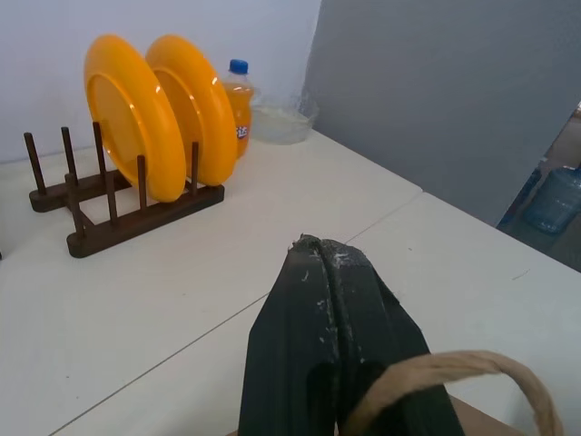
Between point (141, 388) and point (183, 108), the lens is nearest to point (141, 388).
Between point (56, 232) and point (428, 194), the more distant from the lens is point (428, 194).
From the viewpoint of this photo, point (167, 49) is 0.36 meters away.
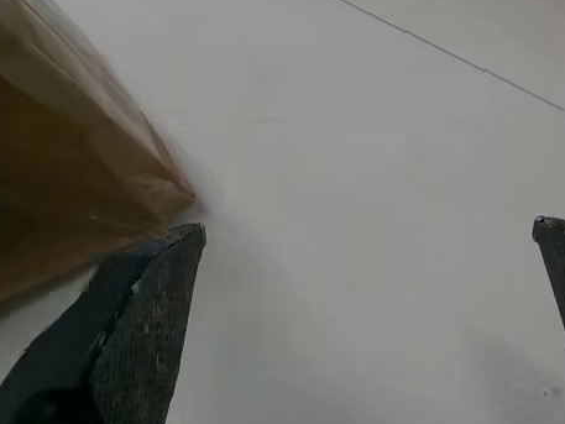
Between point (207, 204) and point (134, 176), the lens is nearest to point (134, 176).
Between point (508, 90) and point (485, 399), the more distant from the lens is point (508, 90).
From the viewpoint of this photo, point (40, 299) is 0.16 meters away.
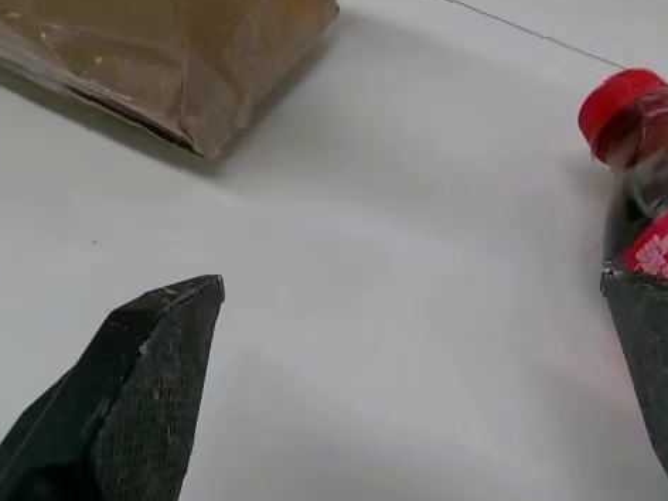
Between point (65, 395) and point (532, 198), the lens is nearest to point (65, 395).
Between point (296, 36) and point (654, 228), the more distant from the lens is point (296, 36).
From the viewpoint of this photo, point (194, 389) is 0.09 meters away.
